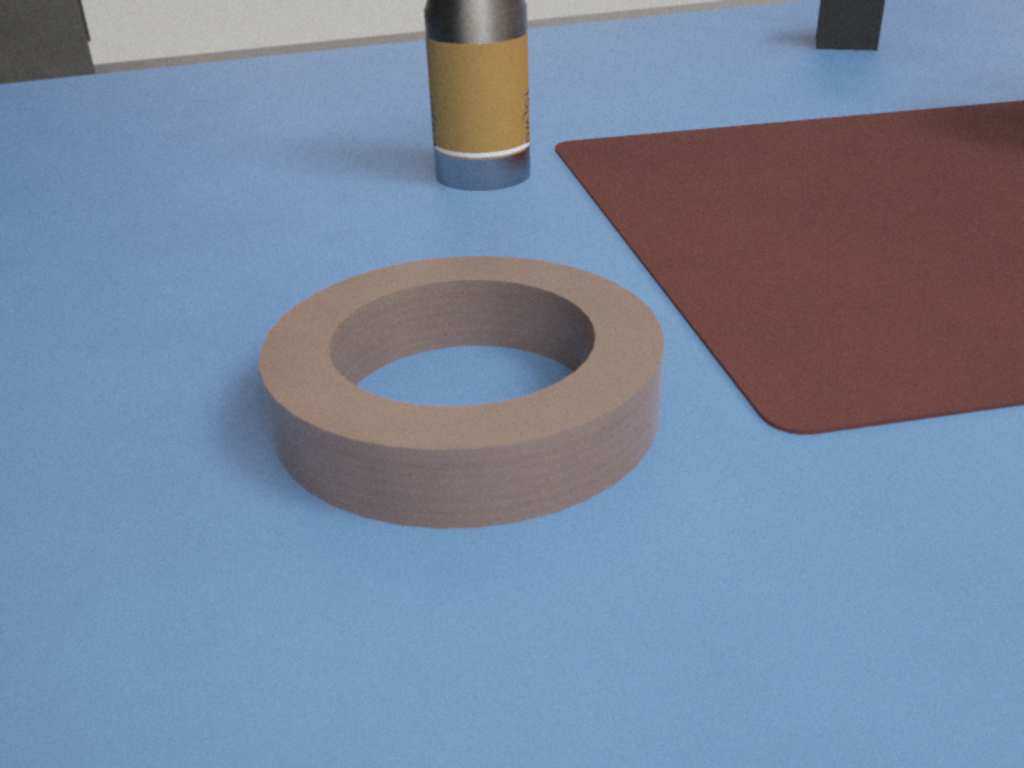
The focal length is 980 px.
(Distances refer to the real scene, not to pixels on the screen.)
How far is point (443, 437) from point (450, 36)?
0.25 meters

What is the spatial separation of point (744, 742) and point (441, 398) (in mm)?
144

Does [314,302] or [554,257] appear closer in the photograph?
[314,302]

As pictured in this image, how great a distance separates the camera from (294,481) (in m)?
0.26

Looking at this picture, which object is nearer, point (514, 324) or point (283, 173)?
point (514, 324)

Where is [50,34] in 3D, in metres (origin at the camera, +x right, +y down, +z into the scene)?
(-1.206, -0.914, 2.566)

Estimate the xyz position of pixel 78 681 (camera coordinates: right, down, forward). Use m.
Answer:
(-0.091, 0.062, 0.205)

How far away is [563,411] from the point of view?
24.5 cm

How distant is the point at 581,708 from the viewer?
0.20 metres

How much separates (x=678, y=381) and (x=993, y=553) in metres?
0.10

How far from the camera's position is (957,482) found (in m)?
0.26

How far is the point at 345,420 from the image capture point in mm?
245

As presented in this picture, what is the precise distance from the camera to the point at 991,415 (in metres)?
0.28

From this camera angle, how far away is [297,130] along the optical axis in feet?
1.80

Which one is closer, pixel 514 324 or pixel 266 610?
pixel 266 610

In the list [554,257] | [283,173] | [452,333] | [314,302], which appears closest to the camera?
[314,302]

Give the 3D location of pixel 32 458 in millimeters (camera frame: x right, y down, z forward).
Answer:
(-135, 21, 277)

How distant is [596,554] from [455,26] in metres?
0.27

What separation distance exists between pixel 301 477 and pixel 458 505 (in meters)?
0.05

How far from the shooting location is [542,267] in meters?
0.32

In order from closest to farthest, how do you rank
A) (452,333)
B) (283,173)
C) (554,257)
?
(452,333)
(554,257)
(283,173)

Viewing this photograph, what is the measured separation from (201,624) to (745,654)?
0.12 meters

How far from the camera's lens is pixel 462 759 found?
0.609 ft
